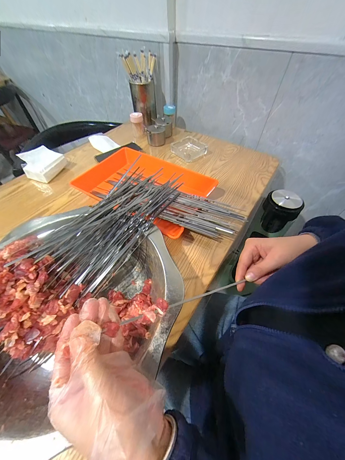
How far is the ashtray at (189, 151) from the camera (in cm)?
67.6
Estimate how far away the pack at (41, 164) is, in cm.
57.5
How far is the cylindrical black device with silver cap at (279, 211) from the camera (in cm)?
67.3
